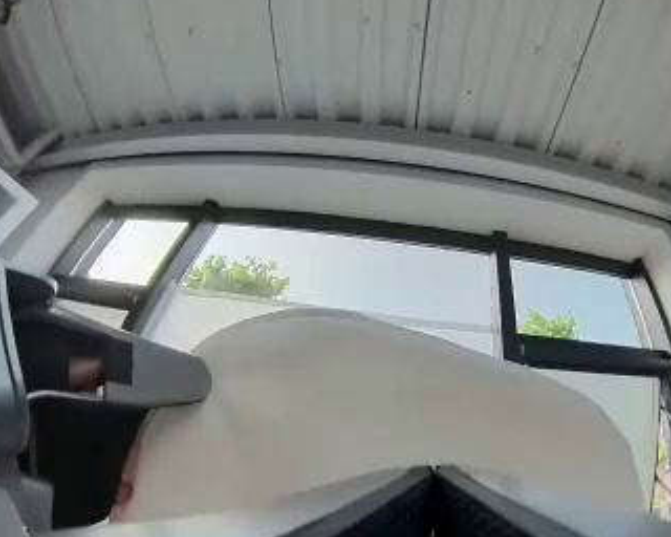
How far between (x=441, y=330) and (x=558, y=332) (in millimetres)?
594

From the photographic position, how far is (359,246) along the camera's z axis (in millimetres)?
1709

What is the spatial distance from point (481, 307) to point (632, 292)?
0.985m

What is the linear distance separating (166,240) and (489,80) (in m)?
1.999

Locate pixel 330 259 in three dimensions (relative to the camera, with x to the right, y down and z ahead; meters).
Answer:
(-0.028, -0.049, 1.672)

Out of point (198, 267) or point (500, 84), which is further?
point (198, 267)

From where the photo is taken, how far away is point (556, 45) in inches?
41.44

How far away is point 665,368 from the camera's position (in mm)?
886

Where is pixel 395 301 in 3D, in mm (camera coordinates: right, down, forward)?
(270, 147, 1441)

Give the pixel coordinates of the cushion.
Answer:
[380,387]

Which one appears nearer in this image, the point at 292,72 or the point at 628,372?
the point at 628,372

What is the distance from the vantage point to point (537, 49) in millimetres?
1102

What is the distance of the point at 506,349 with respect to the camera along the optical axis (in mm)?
1092

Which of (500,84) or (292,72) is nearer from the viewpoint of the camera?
(500,84)

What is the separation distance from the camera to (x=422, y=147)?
1.479m

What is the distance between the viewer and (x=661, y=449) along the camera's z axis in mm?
749

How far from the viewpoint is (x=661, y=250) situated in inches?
44.76

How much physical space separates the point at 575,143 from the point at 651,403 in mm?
1381
